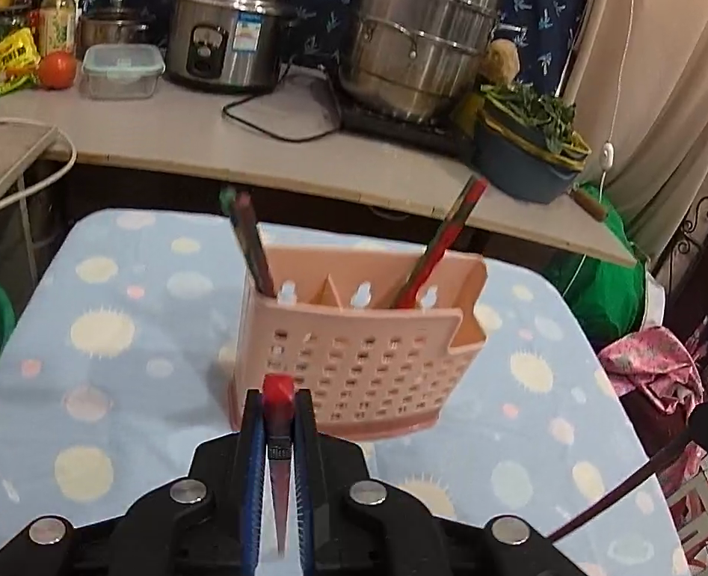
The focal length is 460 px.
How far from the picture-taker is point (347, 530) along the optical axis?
0.07m

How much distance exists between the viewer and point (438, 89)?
784 millimetres

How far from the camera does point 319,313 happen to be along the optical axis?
0.876 feet

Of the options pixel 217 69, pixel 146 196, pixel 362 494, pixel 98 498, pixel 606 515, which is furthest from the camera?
pixel 217 69

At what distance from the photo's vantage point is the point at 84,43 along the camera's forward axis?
2.589 ft

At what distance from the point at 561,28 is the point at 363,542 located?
1.28 meters

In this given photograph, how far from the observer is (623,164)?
1208 mm

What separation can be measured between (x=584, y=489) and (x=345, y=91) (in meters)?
0.78

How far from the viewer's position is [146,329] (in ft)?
1.30

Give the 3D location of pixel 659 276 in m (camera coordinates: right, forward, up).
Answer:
(1.003, 1.258, 0.033)

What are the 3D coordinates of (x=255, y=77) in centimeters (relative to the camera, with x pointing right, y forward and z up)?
(-18.2, 81.9, 41.3)

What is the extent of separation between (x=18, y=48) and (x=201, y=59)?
392mm

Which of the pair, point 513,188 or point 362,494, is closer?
point 362,494

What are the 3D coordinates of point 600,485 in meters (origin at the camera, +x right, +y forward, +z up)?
(0.263, 0.395, -0.200)

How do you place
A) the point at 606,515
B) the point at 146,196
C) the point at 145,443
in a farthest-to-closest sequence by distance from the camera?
1. the point at 146,196
2. the point at 606,515
3. the point at 145,443

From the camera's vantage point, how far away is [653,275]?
1275 mm

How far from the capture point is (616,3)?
0.86 meters

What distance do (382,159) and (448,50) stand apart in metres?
0.24

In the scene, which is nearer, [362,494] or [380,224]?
[362,494]

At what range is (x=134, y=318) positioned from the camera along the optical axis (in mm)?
400

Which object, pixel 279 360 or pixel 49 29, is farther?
pixel 49 29

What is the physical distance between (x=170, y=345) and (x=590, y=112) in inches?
45.78

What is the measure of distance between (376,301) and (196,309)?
0.19 m
